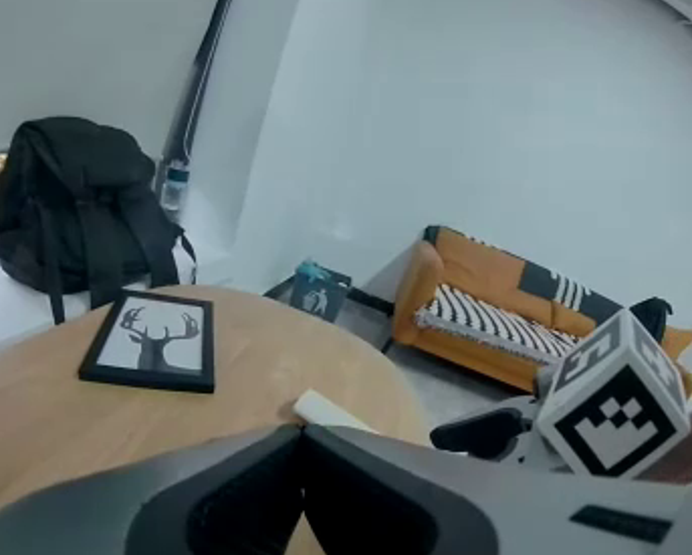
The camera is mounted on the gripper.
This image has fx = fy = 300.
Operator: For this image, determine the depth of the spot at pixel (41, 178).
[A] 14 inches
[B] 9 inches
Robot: [A] 14 inches
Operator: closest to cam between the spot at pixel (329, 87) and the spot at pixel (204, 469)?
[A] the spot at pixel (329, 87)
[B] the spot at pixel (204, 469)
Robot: [B] the spot at pixel (204, 469)
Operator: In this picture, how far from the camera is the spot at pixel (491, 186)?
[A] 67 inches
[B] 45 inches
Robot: [A] 67 inches
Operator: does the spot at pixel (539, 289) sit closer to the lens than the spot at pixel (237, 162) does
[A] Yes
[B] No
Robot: [B] No
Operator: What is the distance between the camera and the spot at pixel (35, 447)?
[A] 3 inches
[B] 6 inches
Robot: [B] 6 inches
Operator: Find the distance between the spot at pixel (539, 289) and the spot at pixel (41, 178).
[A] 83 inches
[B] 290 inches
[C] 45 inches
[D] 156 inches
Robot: [A] 83 inches
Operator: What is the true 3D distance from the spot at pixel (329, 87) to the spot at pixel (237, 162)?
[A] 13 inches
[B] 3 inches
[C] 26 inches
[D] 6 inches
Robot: [C] 26 inches
